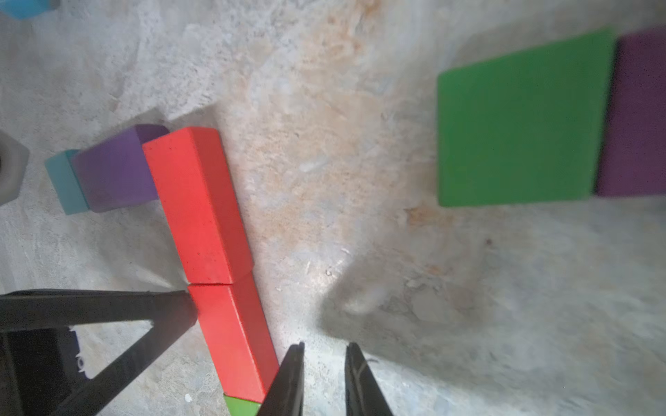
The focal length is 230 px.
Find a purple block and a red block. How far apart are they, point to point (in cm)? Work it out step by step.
Purple block: at (112, 171), depth ≈ 11.1 cm
Red block: at (186, 158), depth ≈ 9.1 cm
Difference in the image plane ≈ 4.7 cm
Depth difference = 11.1 - 9.1 = 2.0 cm
Total distance = √(difference in the image plane² + depth difference²) = √(4.7² + 2.0²) = 5.1 cm
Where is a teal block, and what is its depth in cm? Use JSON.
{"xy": [68, 178], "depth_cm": 12.8}
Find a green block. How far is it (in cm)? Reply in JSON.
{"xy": [521, 106], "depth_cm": 5.0}
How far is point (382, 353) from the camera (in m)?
0.099
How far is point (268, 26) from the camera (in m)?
0.084
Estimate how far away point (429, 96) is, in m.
0.070
